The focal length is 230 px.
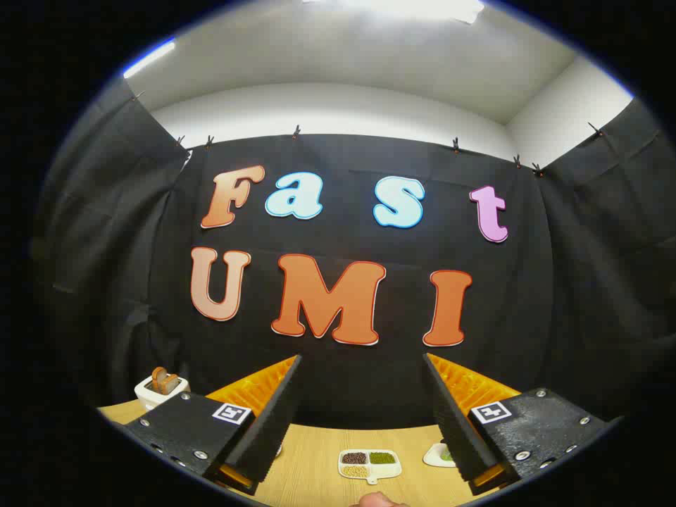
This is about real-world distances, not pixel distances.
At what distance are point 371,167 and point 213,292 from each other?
0.837 meters

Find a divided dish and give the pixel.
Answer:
(369, 463)

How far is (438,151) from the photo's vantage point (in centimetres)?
85.5

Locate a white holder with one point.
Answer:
[160,390]

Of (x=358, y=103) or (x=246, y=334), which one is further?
(x=358, y=103)

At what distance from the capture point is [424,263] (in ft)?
2.373

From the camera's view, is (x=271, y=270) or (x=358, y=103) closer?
(x=271, y=270)

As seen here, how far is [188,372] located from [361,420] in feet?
2.537

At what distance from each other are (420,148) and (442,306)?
2.477ft

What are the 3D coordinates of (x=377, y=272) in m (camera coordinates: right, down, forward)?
(0.127, 0.069, 0.732)

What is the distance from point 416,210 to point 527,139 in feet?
5.505

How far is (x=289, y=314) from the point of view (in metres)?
0.730

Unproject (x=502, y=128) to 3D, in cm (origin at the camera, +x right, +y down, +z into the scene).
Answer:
(148.3, -140.2, 144.3)

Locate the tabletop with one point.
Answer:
[311, 458]

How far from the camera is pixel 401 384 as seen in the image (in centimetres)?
62.8

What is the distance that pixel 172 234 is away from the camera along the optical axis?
2.877ft

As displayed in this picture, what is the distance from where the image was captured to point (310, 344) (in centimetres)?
70.0

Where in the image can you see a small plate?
(435, 454)

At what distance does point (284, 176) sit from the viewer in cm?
89.3

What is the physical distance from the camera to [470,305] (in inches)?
26.17

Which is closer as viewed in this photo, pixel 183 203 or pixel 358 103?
pixel 183 203
